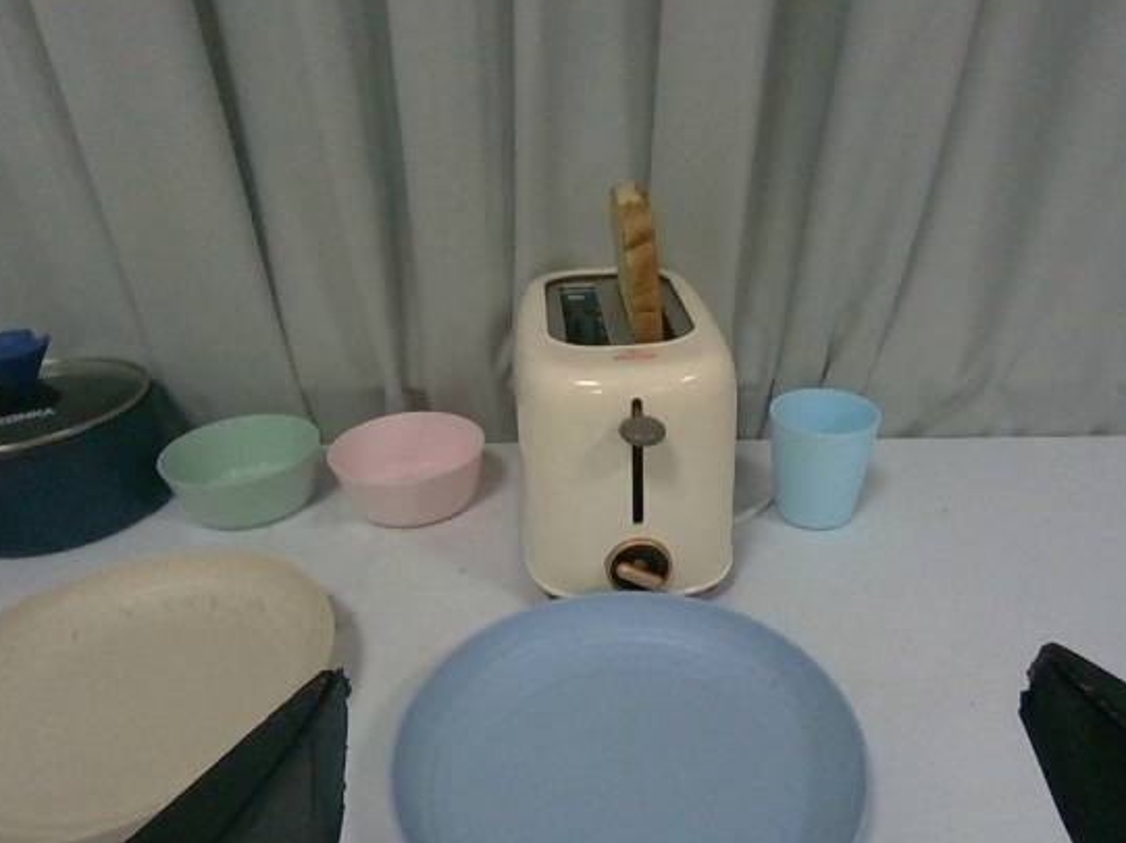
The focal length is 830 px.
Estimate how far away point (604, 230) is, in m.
0.620
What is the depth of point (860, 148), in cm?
56.9
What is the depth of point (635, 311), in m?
0.516
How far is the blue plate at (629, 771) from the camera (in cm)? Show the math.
Actual size ≈ 21.8 cm
Edges: (392, 782), (864, 782)
Size in the image = 864 - 392 = 472 px
Depth = focal length * actual size / size in the image = 830 * 21.8 / 472 = 38.3 cm
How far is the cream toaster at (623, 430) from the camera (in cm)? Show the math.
Actual size ≈ 12.7 cm
Edges: (519, 434), (735, 427)
Size in the image = sqrt((735 - 519)^2 + (434 - 427)^2) = 216 px
Depth = focal length * actual size / size in the image = 830 * 12.7 / 216 = 48.8 cm
